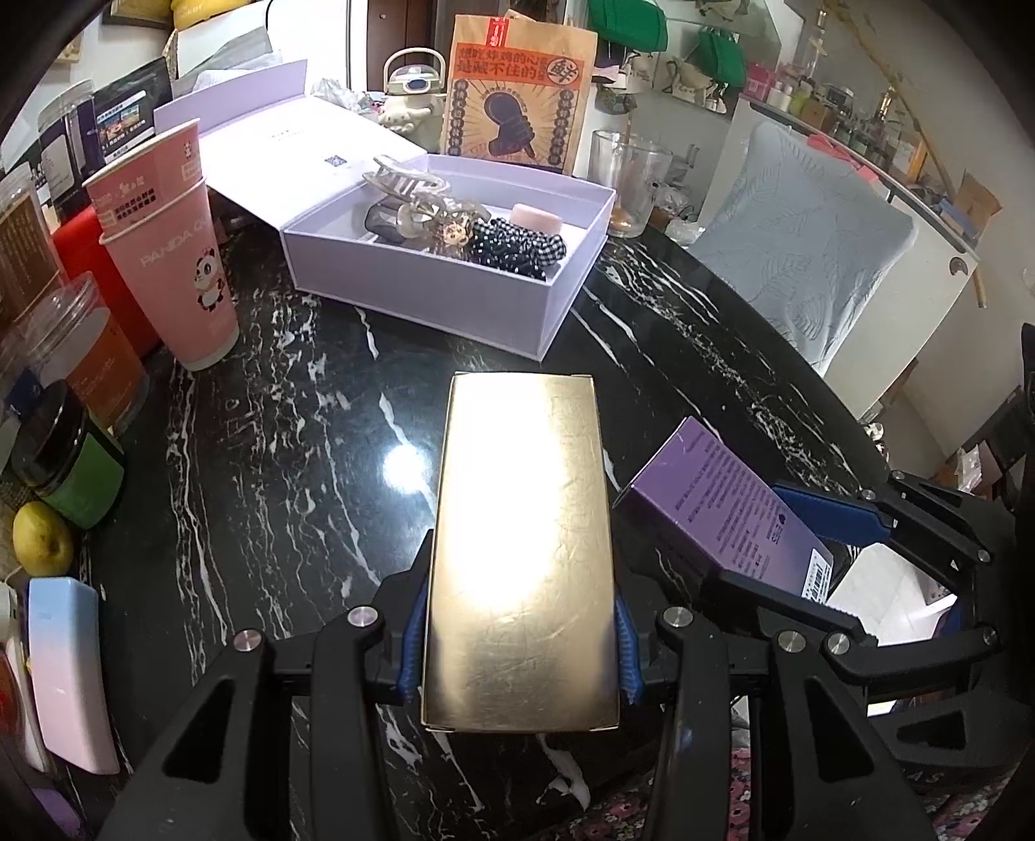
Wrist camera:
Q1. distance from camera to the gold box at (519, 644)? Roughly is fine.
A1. It's roughly 8 cm from the lens.

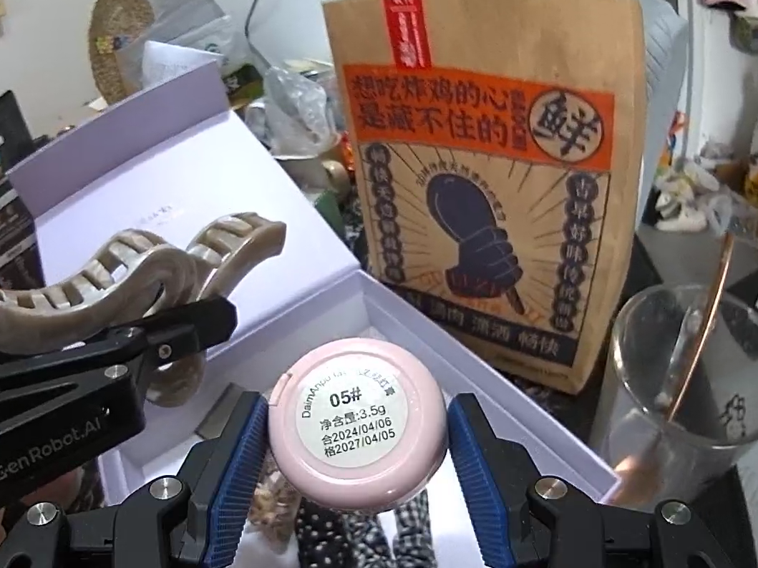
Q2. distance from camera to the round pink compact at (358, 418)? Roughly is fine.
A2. It's roughly 11 cm from the lens.

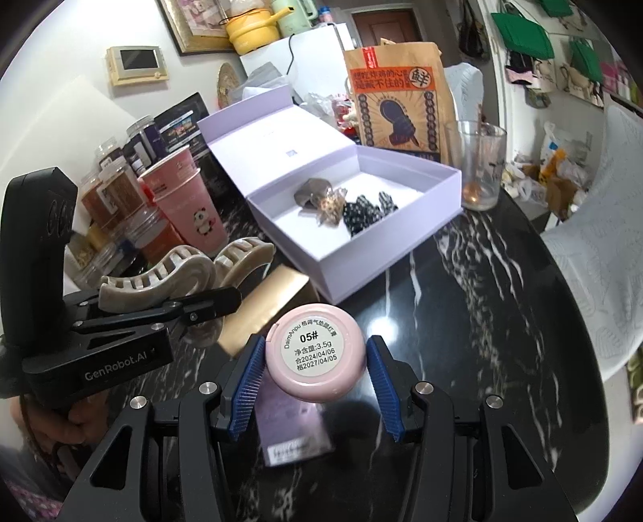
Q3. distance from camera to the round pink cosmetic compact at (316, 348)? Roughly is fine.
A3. It's roughly 11 cm from the lens.

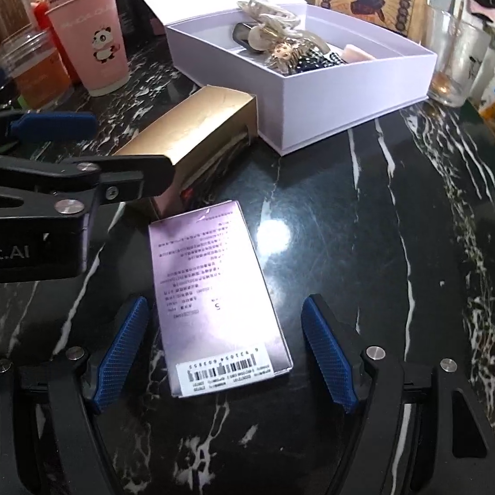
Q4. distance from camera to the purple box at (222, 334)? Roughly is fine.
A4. It's roughly 11 cm from the lens.

